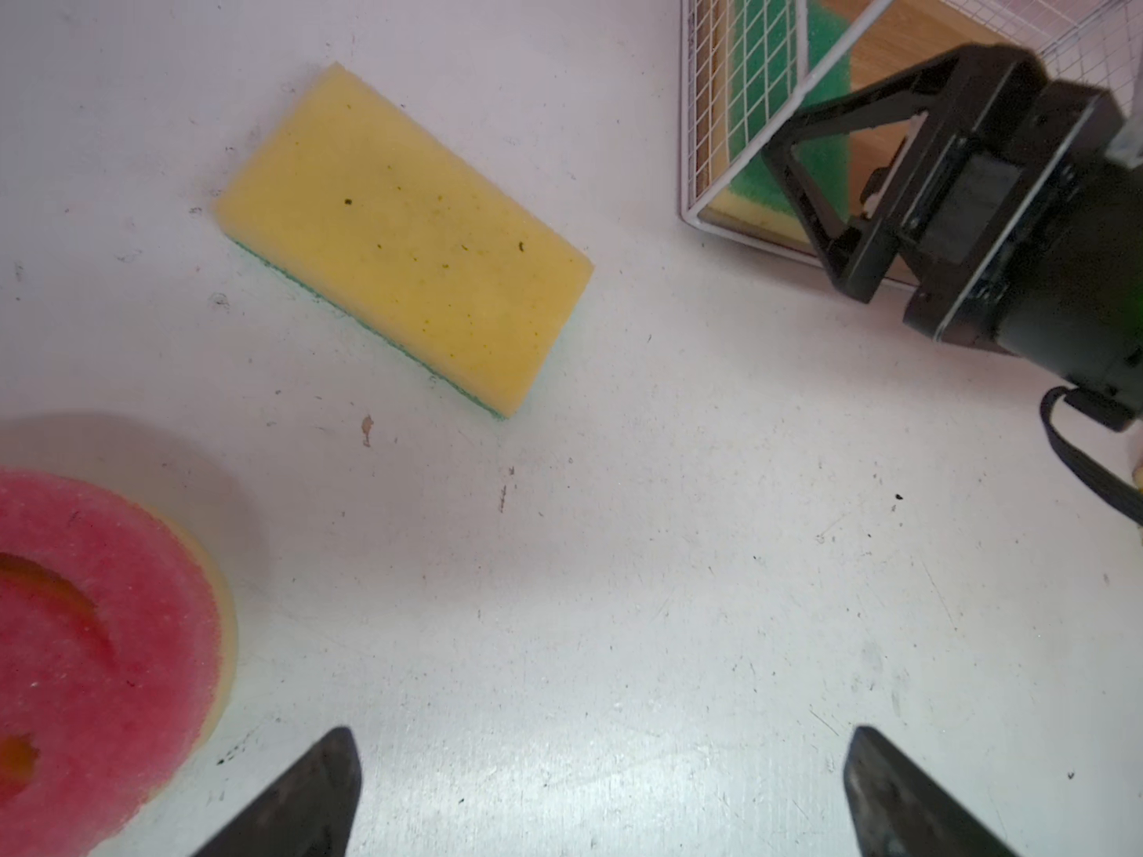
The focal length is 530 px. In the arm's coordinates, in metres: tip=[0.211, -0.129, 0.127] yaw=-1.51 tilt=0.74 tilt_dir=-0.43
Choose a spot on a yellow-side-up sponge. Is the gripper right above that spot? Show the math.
Yellow-side-up sponge: at (406, 237)
Spot straight below the gripper: (480, 656)
Error right in the picture ≈ -0.036 m
Error up in the picture ≈ 0.140 m
Picture right, in the arm's axes = (cos(yaw), sin(yaw)) = (cos(-1.51), sin(-1.51)) = (0.061, -0.998)
Picture up, in the arm's axes = (-sin(yaw), cos(yaw)) = (0.998, 0.061)
Move = error right × picture right + error up × picture up = -0.036 × (0.061, -0.998) + 0.140 × (0.998, 0.061) = (0.138, 0.044) m
Goal = tip + move = (0.211, -0.129) + (0.138, 0.044) = (0.349, -0.085) m
Length of the move = √(0.138² + 0.044²) = 0.145 m
Lined up (within 0.02 m)? 0.145 ≥ 0.02, so no
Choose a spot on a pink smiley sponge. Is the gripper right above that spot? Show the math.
Pink smiley sponge: at (7, 669)
Spot straight below the gripper: (480, 656)
Error right in the picture ≈ -0.119 m
Error up in the picture ≈ 0.009 m (measured parallel to the ground, though from here the point appears below the landing spot)
Picture right, in the arm's axes = (cos(yaw), sin(yaw)) = (cos(-1.51), sin(-1.51)) = (0.061, -0.998)
Picture up, in the arm's axes = (-sin(yaw), cos(yaw)) = (0.998, 0.061)
Move = error right × picture right + error up × picture up = -0.119 × (0.061, -0.998) + 0.009 × (0.998, 0.061) = (0.002, 0.119) m
Goal = tip + move = (0.211, -0.129) + (0.002, 0.119) = (0.213, -0.010) m
Length of the move = √(0.002² + 0.119²) = 0.119 m
Lined up (within 0.02 m)? 0.119 ≥ 0.02, so no
